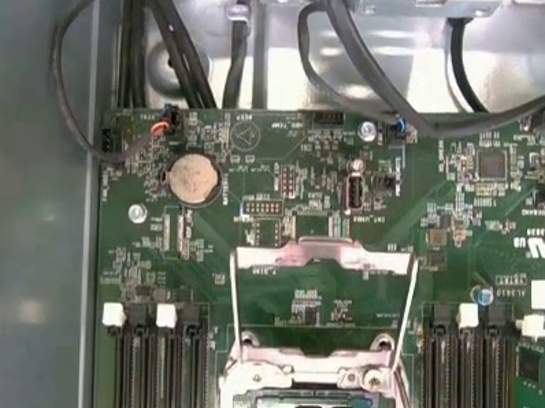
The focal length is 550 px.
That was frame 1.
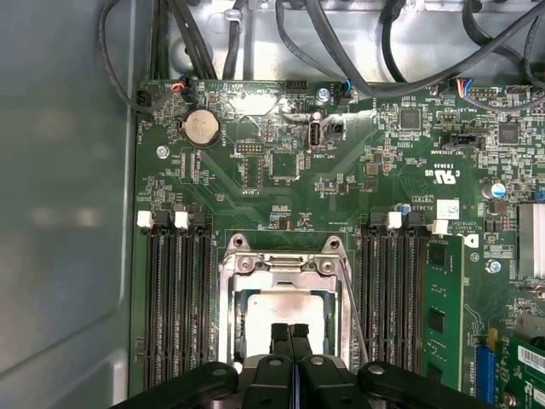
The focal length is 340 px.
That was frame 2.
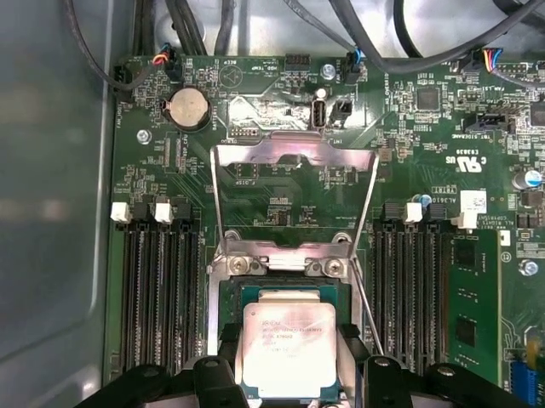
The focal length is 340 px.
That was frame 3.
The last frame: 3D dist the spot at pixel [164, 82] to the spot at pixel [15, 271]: 11.2cm
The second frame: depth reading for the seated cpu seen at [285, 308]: 18.8cm
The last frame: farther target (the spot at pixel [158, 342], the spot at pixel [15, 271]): the spot at pixel [158, 342]
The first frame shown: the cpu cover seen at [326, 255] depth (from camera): 21.8cm
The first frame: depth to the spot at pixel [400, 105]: 18.9cm
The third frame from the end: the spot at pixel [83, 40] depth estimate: 21.7cm
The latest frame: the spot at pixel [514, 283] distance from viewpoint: 16.6cm
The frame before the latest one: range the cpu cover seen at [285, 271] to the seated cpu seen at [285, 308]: 2.1cm
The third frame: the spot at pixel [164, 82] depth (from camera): 17.6cm
